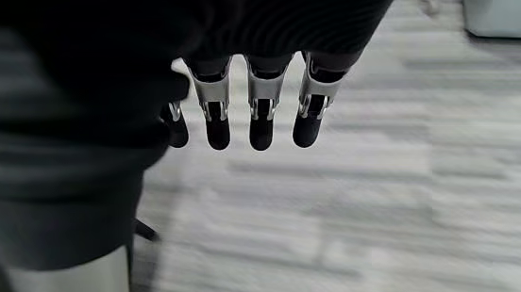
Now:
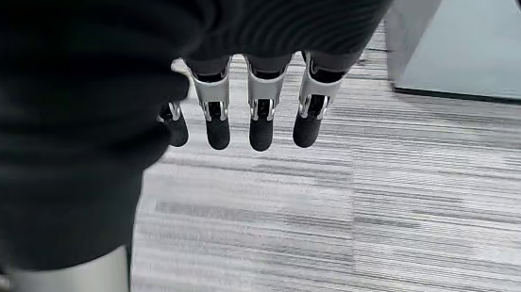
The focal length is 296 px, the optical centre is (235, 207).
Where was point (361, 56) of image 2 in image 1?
[433, 8]
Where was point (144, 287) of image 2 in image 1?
[221, 241]
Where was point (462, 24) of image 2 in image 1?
out of view
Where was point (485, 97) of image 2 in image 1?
out of view
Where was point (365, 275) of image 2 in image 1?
[448, 227]
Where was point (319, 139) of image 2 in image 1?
[391, 95]
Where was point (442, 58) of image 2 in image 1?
out of view
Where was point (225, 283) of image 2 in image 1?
[298, 237]
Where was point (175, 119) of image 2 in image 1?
on the gripper
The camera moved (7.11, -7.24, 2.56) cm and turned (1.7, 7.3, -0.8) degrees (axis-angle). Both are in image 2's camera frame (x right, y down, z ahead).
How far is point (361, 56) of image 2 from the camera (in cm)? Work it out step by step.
Same point in image 1: (433, 8)
Lens distortion: small
Corrected for the turn = (433, 8) rotated by (-1.7, -7.3, 0.8) degrees = (382, 36)
Shift in x = 382 − 361 = 21 px
Pixels from centre = 382 − 235 = 147 px
Depth = (focal length × move right − pixels from centre × move ahead) / shift = (296 × 7.11 − 147 × 2.56) / 21 = (2104.56 − 376.32) / 21 = 1728.24 / 21 = 82.3 cm
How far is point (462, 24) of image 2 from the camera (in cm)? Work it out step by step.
Same point in image 1: out of view, so can't triangulate
Depth by eye ≈ 57.4 cm
